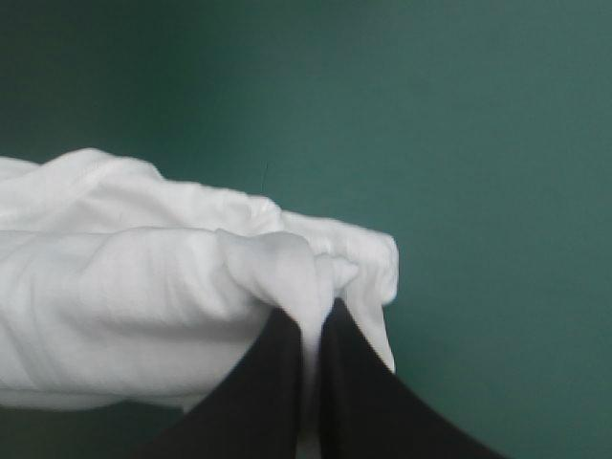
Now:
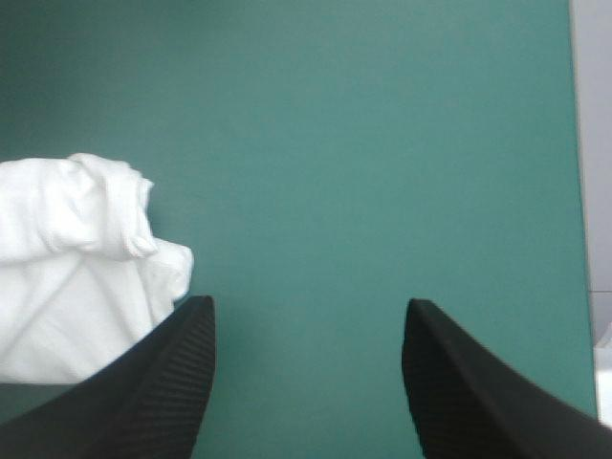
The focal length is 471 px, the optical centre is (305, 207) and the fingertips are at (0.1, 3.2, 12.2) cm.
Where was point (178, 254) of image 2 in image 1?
[382, 246]
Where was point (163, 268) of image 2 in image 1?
[369, 264]
